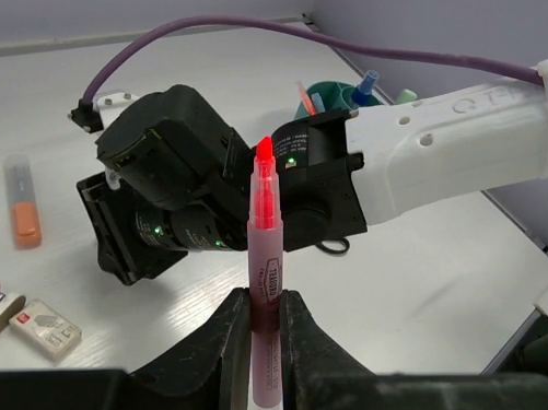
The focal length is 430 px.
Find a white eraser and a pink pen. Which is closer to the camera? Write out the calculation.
White eraser: pixel (41, 324), depth: about 37.8 cm
Pink pen: pixel (264, 214), depth: about 12.3 cm
Comparison: 12.3 < 37.8
Answer: pink pen
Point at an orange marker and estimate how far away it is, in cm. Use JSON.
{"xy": [15, 165], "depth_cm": 47.1}
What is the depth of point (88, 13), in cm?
64.0
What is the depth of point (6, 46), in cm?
58.2
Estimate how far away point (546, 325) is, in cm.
61.0
